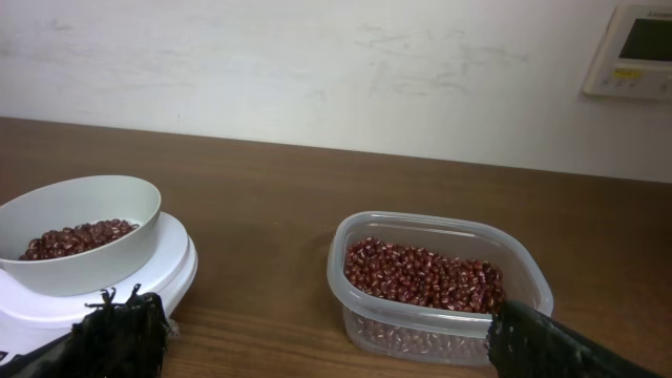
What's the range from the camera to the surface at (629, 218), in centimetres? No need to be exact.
48
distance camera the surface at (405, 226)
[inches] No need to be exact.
12
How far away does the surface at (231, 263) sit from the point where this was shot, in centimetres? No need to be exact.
35
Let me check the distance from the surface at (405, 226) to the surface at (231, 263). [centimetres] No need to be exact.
18
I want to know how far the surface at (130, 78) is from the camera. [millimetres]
607
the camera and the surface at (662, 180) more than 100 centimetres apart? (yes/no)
no
